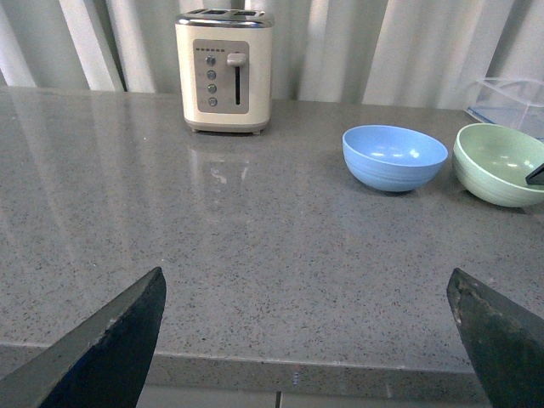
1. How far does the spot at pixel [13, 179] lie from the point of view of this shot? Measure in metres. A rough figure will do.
around 0.45 metres
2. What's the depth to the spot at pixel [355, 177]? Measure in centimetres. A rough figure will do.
around 44 centimetres
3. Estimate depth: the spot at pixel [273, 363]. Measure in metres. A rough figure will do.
around 0.24 metres
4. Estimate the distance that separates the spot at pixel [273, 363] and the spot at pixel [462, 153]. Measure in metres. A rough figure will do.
around 0.34 metres
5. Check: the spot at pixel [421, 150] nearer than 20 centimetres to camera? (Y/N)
N
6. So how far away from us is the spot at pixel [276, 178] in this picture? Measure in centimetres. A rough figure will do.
around 47 centimetres
